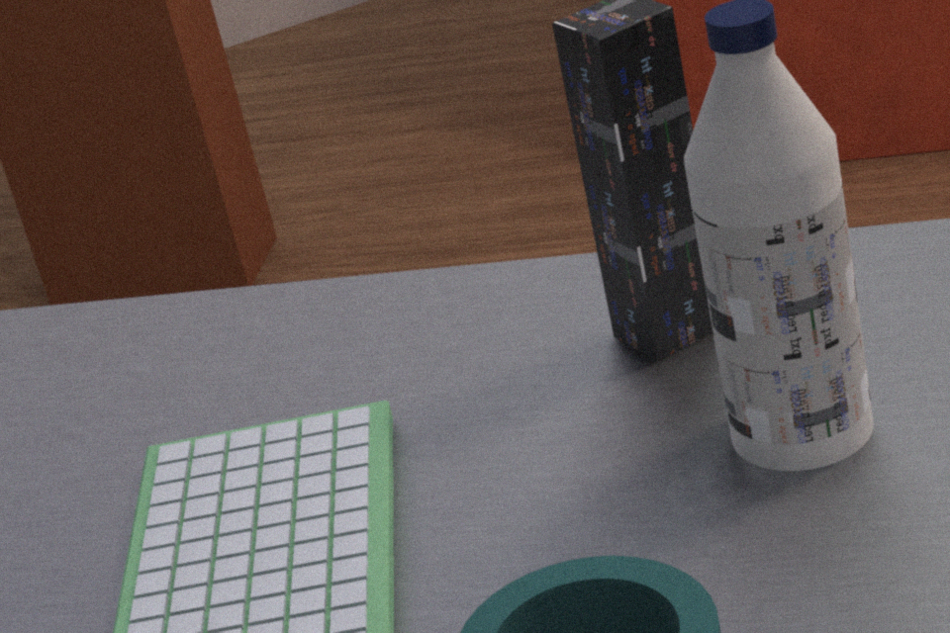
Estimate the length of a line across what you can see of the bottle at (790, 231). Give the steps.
True span ~ 6.7 cm
Opposite edges: (698, 244), (846, 224)
Span in pixels = sqrt((846 - 698)**2 + (244 - 224)**2) = 149 px
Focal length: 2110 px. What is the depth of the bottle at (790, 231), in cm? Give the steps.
Distance = focal length * true span / span in pixels = 2110 * 6.7 / 149 = 94.9 cm
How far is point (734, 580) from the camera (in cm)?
93.0
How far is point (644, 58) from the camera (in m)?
1.03
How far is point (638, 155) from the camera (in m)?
1.05
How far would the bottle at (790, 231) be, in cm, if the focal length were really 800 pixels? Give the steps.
Distance = focal length * true span / span in pixels = 800 * 6.7 / 149 = 36.0 cm
